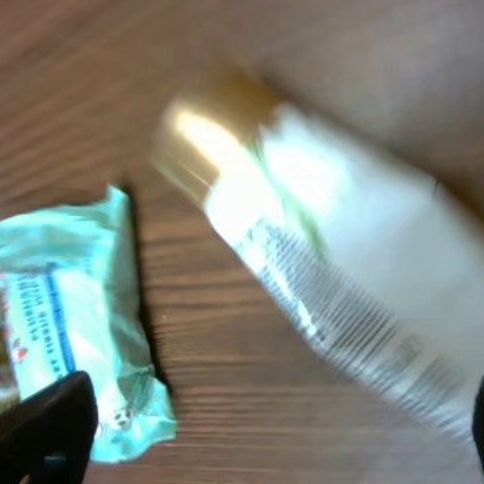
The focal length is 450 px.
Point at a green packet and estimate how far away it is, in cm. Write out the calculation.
Pixel: (54, 253)
Edges: (10, 353), (138, 318)
Apparent span = √((138 - 10)² + (353 - 318)²) = 133 px
Actual span ≈ 5.7 cm
Depth = focal length · actual span / apparent span = 450 · 5.7 / 133 = 19.3 cm
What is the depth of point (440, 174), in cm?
16.5
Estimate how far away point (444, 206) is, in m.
0.149
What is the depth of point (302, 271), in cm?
15.0
